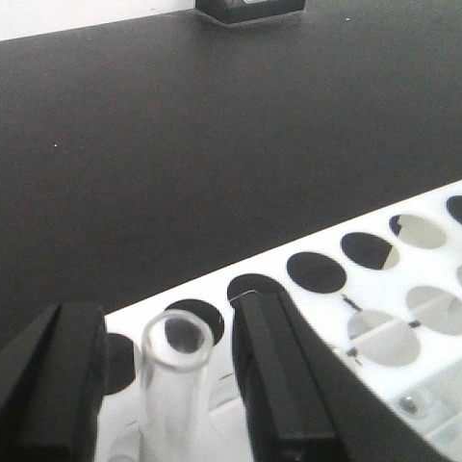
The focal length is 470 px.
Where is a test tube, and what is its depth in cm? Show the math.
Location: (176, 341)
Endpoints: (141, 384), (202, 387)
Apparent span = √((202 - 141)² + (387 - 384)²) = 61 px
True span ≈ 1.3 cm
Depth = focal length × true span / apparent span = 470 × 1.3 / 61 = 10.0 cm
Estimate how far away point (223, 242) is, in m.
0.342
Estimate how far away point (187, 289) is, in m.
0.184
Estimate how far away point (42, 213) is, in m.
0.363
